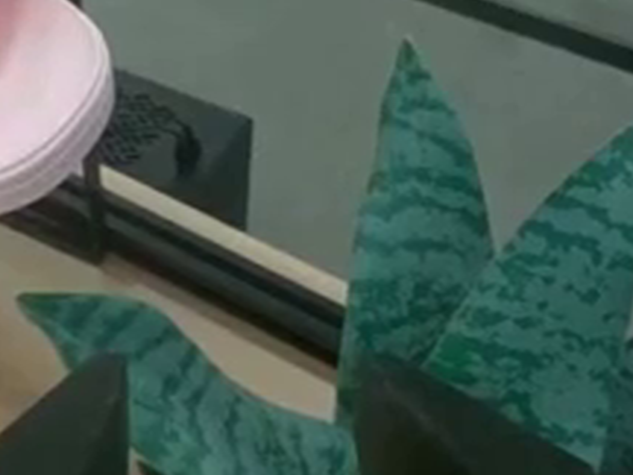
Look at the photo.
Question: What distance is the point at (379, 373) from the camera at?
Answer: The z-distance from the camera to the point at (379, 373) is 0.3ft.

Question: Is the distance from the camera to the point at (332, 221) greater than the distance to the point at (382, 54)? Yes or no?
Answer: No.

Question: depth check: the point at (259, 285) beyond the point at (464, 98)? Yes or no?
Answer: No.

